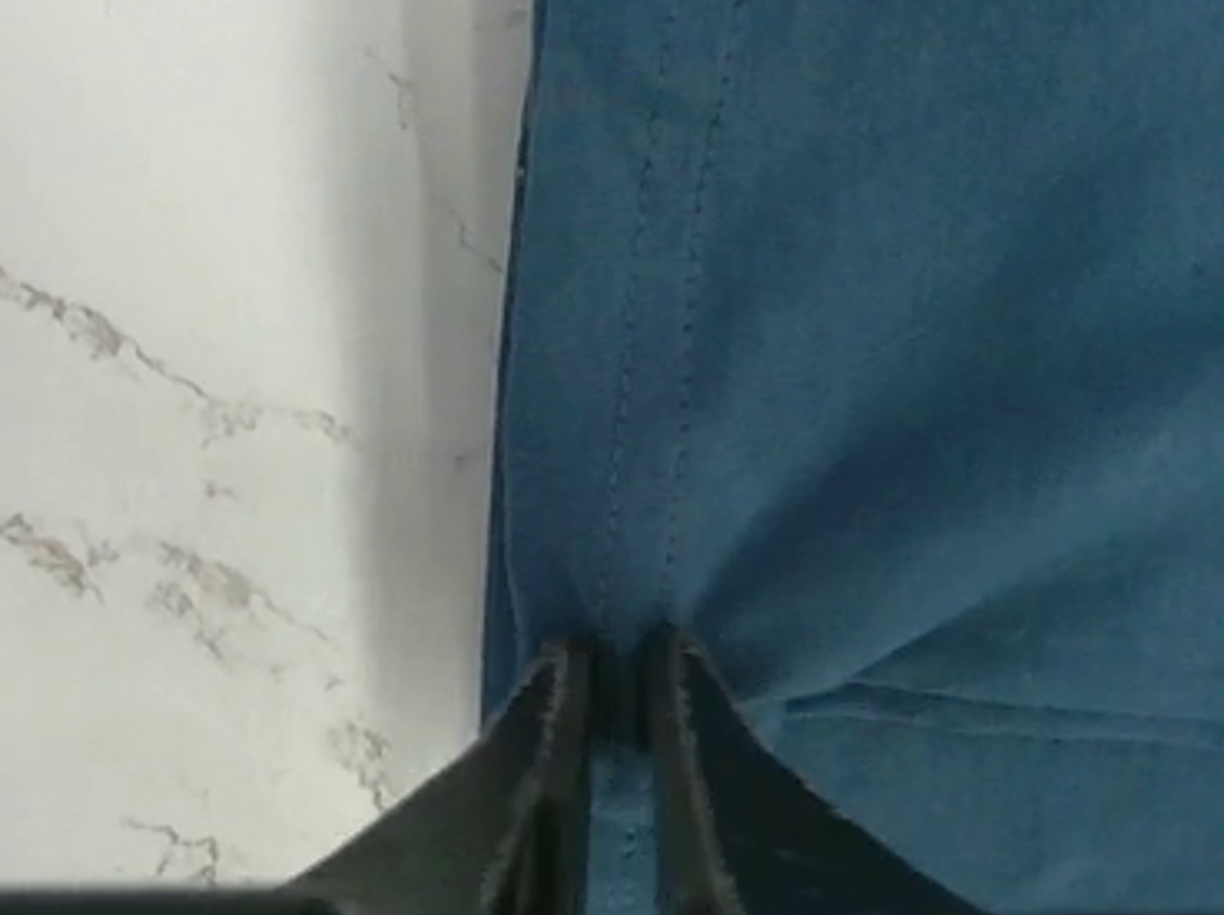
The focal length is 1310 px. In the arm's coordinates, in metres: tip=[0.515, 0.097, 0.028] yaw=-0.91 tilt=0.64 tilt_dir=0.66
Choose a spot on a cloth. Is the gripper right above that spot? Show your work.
Cloth: at (1096, 260)
Where the gripper would land: (617, 667)
Offset right in the picture ≈ 0.052 m
Offset up in the picture ≈ 0.046 m
Picture right, in the arm's axes = (cos(yaw), sin(yaw)) = (cos(-0.91), sin(-0.91)) = (0.614, -0.790)
Picture up, in the arm's axes = (-sin(yaw), cos(yaw)) = (0.790, 0.614)
Move = offset right · picture right + offset up · picture up = 0.052 · (0.614, -0.790) + 0.046 · (0.790, 0.614) = (0.068, -0.013) m
New position = tip + move = (0.515, 0.097) + (0.068, -0.013) = (0.583, 0.084) m
Length of the move = √(0.068² + (-0.013)²) = 0.069 m
Lined up (within 0.02 m)? 0.069 ≥ 0.02, so no
